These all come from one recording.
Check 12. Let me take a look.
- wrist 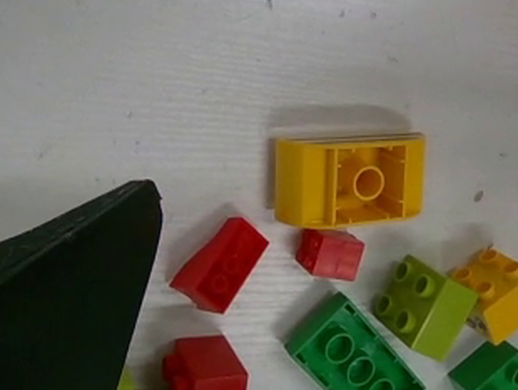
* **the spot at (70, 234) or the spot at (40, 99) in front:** The spot at (70, 234).
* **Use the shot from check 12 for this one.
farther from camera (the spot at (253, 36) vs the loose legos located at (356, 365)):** The loose legos located at (356, 365).
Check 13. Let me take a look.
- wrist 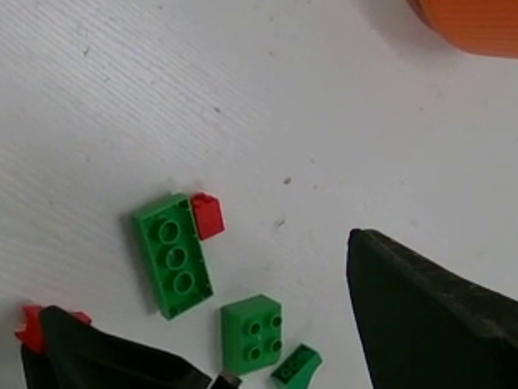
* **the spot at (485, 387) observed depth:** 90mm.
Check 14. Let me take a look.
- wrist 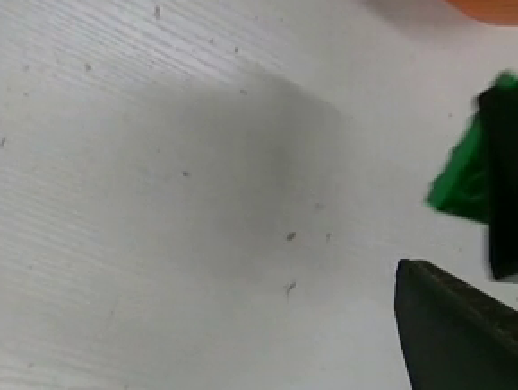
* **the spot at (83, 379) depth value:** 312mm.
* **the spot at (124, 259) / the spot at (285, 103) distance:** 112mm.
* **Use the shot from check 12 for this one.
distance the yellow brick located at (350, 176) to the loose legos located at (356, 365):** 87mm.
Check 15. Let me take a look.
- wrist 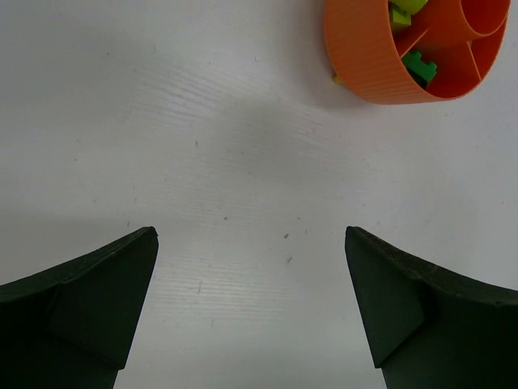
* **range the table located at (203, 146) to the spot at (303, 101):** 112mm.
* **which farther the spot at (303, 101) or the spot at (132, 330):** The spot at (303, 101).
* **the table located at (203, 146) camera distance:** 278mm.
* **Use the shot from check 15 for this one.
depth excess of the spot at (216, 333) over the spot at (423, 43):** 46mm.
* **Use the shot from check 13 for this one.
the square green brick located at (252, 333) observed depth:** 388mm.
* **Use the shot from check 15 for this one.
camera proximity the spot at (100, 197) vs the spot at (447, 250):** The spot at (100, 197).
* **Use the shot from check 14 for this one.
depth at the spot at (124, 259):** 316mm.
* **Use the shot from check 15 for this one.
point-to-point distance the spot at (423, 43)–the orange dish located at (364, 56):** 61mm.
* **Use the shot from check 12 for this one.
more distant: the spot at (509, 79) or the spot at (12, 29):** The spot at (509, 79).
